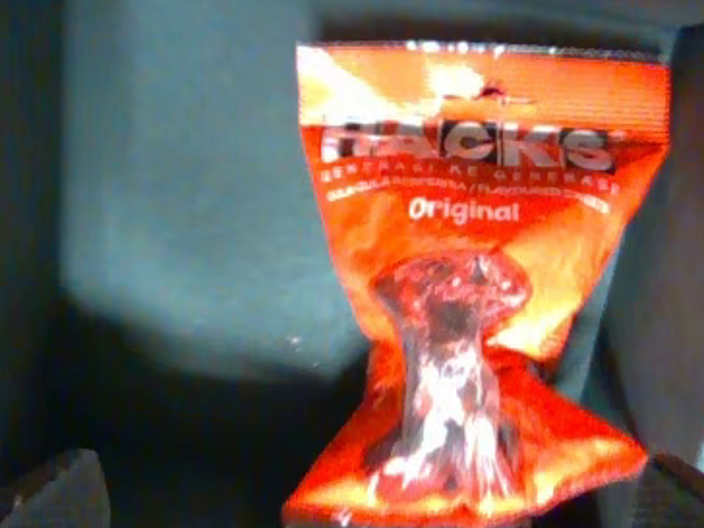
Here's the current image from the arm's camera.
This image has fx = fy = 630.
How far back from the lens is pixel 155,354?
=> 231mm
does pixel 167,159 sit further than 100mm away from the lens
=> yes
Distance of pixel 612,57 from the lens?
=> 185mm
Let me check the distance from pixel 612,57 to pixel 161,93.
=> 141mm
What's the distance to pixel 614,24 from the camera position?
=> 194mm
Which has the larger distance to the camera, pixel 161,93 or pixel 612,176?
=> pixel 161,93
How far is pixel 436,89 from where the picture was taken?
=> 180mm
